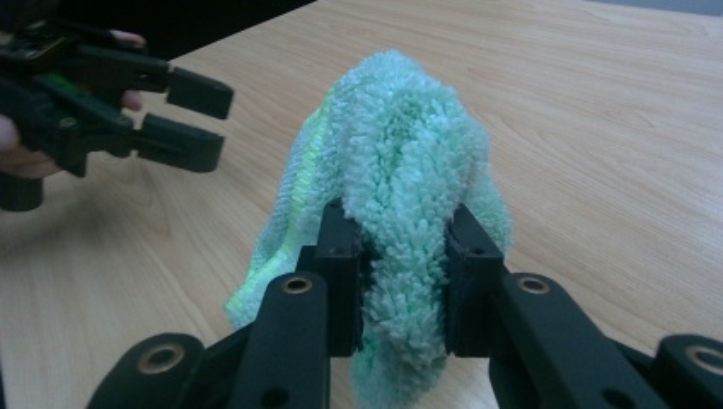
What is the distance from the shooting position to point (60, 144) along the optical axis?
167 millimetres

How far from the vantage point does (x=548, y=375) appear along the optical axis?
5.1 cm

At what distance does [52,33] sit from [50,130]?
80 mm

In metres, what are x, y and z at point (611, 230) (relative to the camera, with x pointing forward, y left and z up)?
(0.198, -0.135, -0.015)

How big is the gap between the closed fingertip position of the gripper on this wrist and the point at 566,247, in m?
0.129

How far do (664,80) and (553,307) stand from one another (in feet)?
1.077

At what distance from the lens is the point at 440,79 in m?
0.340

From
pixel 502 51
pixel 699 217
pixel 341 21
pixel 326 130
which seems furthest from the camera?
pixel 341 21

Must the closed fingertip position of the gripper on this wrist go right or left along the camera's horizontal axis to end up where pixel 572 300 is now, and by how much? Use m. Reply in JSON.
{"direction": "right", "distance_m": 0.029}

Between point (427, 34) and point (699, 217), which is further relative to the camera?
point (427, 34)

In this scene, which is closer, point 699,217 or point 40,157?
point 699,217

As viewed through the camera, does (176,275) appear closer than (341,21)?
Yes

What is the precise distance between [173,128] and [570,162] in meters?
0.237

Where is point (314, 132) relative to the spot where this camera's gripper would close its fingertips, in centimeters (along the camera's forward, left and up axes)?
(0.7, 2.4, 3.0)

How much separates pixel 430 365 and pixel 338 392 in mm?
81

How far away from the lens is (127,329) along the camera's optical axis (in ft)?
0.636

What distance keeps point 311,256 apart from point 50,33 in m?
0.228

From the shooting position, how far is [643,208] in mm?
206

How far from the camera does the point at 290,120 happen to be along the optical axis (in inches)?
12.70

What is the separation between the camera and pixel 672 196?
0.209 m

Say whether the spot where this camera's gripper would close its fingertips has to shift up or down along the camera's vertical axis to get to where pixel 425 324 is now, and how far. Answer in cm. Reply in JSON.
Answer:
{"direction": "down", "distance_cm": 2.1}

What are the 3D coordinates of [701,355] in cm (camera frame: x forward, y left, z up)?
(5.4, -5.0, -2.2)

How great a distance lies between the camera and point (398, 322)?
0.084 meters

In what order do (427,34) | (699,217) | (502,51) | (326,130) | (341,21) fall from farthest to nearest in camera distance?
1. (341,21)
2. (427,34)
3. (502,51)
4. (699,217)
5. (326,130)

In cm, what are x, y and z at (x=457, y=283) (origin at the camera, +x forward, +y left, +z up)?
(7.9, -2.1, -1.7)

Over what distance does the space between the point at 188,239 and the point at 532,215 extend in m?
0.210

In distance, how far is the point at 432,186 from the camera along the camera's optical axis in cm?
8.9
